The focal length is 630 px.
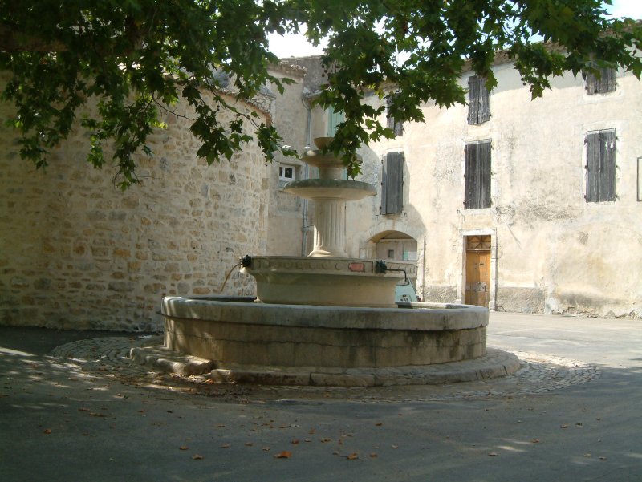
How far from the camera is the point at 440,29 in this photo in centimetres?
618

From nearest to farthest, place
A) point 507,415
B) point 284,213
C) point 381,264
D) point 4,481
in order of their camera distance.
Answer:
point 4,481, point 507,415, point 381,264, point 284,213

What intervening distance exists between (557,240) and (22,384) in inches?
669

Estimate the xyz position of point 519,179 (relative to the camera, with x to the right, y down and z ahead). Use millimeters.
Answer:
(6433, -2001, 20469)

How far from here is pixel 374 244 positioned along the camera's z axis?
980 inches

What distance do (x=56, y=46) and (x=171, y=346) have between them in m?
3.57

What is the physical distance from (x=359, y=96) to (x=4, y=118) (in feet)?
22.7

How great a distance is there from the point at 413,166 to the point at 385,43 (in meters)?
17.1

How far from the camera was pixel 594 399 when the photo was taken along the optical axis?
18.7 ft

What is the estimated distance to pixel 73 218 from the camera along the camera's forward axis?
10.5m

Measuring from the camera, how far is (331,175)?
878cm

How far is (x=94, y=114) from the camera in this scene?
1070 centimetres

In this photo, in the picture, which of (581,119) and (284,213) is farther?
(284,213)

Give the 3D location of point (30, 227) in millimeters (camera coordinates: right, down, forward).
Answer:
(-4769, -224, 10359)

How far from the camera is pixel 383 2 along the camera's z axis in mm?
5828

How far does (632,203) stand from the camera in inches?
711

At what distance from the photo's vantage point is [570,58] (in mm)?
5543

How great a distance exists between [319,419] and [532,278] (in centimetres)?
1663

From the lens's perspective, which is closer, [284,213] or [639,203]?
[639,203]

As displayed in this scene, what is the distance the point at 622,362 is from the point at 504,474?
583 cm

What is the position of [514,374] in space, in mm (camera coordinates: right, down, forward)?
(2203, 1514, 7184)

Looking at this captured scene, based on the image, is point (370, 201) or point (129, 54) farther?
point (370, 201)

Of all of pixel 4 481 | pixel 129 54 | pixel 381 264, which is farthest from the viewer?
pixel 381 264
